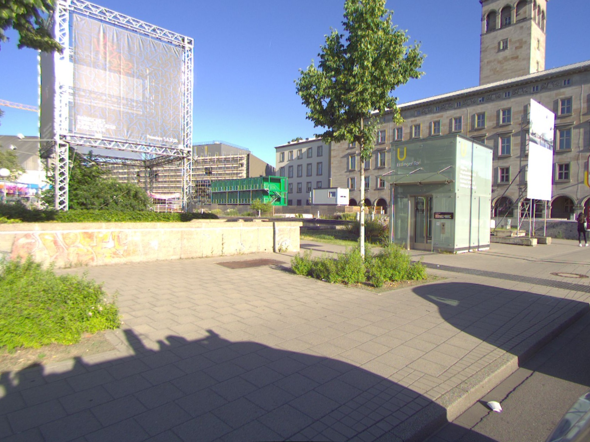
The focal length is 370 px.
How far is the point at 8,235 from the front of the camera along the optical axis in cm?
713

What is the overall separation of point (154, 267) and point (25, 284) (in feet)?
12.2

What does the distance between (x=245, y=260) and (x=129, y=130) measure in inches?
350

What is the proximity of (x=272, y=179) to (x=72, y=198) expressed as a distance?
63723 millimetres

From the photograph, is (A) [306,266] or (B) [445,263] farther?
(B) [445,263]

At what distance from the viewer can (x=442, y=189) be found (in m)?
13.6

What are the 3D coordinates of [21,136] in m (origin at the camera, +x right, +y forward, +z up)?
(-9.93, 13.29, 2.96)

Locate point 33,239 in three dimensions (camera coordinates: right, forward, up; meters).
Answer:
(-5.27, 7.40, -0.36)

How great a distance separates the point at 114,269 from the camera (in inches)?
301

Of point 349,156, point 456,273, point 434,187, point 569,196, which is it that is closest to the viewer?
point 456,273

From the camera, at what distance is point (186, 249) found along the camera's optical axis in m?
9.55

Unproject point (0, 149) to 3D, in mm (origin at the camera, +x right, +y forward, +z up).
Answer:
(-53266, 66247, 12395)

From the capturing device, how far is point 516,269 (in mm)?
9416

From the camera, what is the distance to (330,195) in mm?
63735

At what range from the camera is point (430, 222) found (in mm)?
16046

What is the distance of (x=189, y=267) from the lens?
8.13m

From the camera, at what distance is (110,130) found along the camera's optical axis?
14.3 m

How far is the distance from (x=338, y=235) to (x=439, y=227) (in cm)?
554

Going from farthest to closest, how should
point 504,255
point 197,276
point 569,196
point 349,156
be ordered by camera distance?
1. point 349,156
2. point 569,196
3. point 504,255
4. point 197,276

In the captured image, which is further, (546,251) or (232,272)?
(546,251)

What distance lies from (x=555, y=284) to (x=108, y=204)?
14.9 meters

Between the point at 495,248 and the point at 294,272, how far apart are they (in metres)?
10.9

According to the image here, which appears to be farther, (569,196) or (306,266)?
(569,196)
